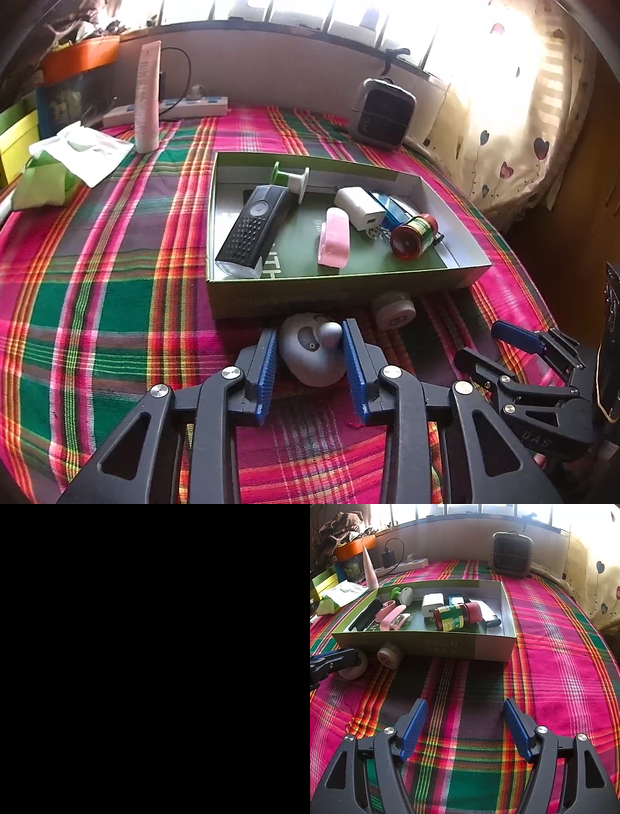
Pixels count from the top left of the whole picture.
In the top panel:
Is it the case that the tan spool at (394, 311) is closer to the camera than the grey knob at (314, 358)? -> No.
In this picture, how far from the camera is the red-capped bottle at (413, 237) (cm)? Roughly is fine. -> 19 centimeters.
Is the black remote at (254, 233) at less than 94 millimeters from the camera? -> No.
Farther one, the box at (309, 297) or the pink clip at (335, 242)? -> The pink clip.
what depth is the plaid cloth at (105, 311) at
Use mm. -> 107 millimeters.
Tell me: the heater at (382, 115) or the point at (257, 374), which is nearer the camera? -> The point at (257, 374).
